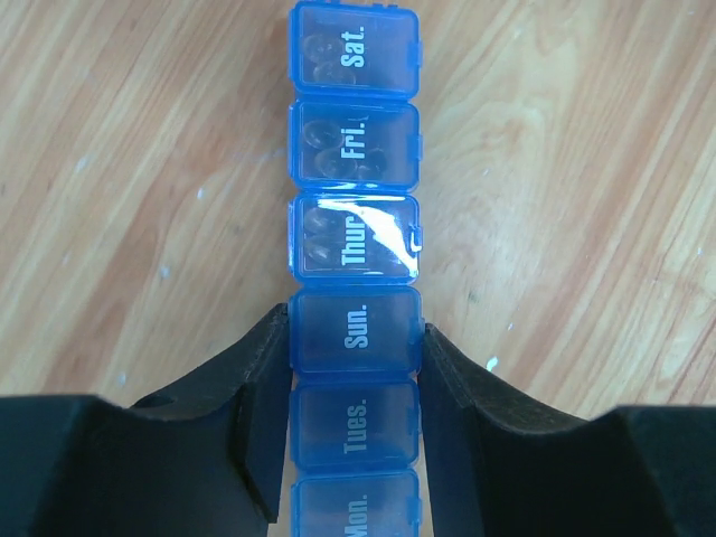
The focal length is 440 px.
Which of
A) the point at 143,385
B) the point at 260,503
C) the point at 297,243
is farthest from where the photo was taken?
the point at 143,385

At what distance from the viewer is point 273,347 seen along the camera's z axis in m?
0.111

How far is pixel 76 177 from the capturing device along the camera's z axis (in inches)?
5.79

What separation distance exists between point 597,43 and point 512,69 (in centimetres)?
3.5

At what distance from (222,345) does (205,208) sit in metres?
0.048

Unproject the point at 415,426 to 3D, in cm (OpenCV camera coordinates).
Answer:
(1.5, 4.7, 13.3)

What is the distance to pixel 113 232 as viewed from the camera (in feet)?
0.486

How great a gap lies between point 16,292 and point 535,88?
196mm

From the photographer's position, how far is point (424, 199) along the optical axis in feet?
0.513

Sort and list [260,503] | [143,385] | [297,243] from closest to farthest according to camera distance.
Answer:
1. [260,503]
2. [297,243]
3. [143,385]

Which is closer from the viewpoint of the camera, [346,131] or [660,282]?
[346,131]

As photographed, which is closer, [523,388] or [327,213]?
[327,213]

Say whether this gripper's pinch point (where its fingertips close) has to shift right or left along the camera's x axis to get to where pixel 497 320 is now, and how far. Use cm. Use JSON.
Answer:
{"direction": "right", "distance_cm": 4.9}

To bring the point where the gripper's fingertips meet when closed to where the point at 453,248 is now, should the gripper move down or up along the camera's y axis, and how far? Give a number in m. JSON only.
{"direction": "up", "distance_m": 0.027}

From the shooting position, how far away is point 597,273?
6.37 inches

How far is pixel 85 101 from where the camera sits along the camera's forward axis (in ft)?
0.482

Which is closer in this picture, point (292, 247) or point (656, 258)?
point (292, 247)

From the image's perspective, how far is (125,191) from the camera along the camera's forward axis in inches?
5.84

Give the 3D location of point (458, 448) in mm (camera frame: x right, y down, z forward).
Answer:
(13, 25, 62)

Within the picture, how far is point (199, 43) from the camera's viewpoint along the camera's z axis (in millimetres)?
149

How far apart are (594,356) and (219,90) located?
16.6 cm

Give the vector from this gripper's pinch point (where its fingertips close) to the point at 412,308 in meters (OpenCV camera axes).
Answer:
(0.015, -0.008, -0.018)

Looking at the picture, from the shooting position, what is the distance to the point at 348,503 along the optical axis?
0.131 meters

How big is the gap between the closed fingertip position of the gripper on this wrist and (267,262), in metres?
0.040

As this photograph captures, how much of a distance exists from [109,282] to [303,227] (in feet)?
0.245

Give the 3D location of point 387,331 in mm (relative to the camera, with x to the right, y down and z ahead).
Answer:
(7, 18, 130)

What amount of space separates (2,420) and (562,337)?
0.163 metres
